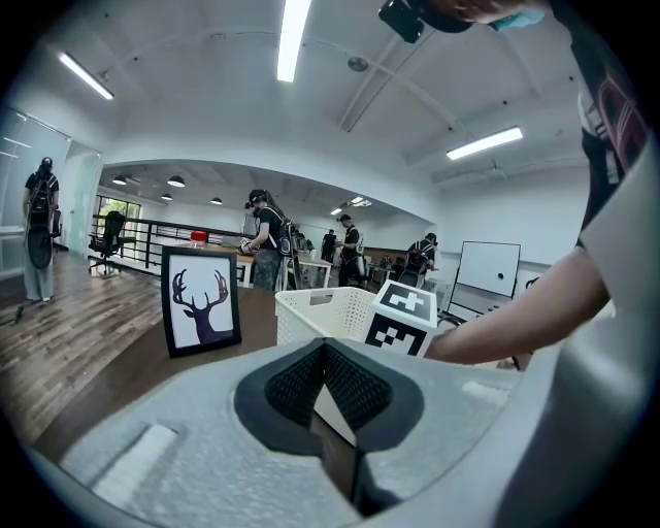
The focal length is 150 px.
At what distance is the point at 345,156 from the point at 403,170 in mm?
1397

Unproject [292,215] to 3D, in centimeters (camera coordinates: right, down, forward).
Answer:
(-112.9, -158.0, 511.0)

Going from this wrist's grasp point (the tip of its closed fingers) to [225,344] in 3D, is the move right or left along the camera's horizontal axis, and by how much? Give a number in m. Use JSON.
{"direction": "left", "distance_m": 0.221}

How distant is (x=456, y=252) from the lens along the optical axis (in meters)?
2.946

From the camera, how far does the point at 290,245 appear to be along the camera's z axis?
1.536 meters

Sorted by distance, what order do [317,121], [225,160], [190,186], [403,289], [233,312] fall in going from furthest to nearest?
[190,186]
[317,121]
[225,160]
[233,312]
[403,289]

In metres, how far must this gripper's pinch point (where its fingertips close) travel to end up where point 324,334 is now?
0.065

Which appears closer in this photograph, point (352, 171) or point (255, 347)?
point (255, 347)

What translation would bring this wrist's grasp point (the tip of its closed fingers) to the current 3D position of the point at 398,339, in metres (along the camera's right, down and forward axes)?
(0.060, 0.020, 0.019)

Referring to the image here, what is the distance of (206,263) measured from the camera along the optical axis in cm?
27.5

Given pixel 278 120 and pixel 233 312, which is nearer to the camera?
pixel 233 312

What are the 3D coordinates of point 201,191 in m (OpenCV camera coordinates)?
(-3.940, -2.239, 3.950)

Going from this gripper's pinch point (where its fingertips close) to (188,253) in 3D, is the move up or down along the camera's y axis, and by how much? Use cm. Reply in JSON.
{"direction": "up", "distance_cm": 7.0}

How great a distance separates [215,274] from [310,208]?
17.369 feet

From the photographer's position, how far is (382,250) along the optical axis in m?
5.093

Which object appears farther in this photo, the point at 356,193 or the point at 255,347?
the point at 356,193

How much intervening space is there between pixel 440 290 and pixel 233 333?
4153mm

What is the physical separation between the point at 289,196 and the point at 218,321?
5.346 metres

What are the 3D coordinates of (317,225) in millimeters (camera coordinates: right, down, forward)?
(-302, -1271, 5372)

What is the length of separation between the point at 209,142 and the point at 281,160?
1.341 meters

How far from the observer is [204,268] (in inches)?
10.65

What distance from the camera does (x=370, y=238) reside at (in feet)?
19.108

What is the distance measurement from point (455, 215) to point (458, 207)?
0.621 feet

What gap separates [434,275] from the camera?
3465mm

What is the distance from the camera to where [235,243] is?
2.110 metres

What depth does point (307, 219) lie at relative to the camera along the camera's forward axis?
5.264 m

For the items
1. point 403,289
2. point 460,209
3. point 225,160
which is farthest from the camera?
point 460,209
